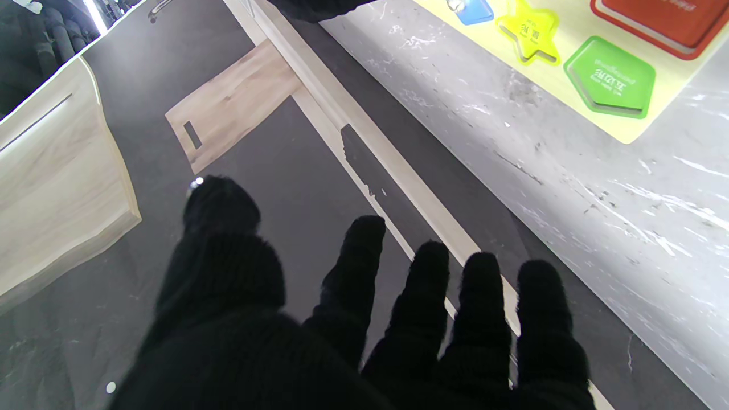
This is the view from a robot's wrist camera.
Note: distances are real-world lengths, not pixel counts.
Question: What is the Euclidean distance between the spot at <668, 201> and the spot at <181, 63>?
Answer: 90.4 centimeters

Question: How much distance lies between the spot at <262, 25> and the spot at <73, 354>, point to point?
Answer: 78.4 centimeters

Question: Which one is closer up, the spot at <118, 279> or the spot at <668, 201>?
Answer: The spot at <668, 201>

Question: The spot at <262, 195> vs the spot at <471, 91>: is the first one farther from the camera? True or false?
Answer: True

Question: how far away is the spot at <181, 63> from the camera in this shot
Answer: 74.2 centimeters

Question: Compute the depth of the spot at <262, 25> in camera coordinates.
Answer: 74.8 centimeters

Question: Can you tell how far the spot at <73, 354> is from the camera?
Answer: 56.3 centimeters

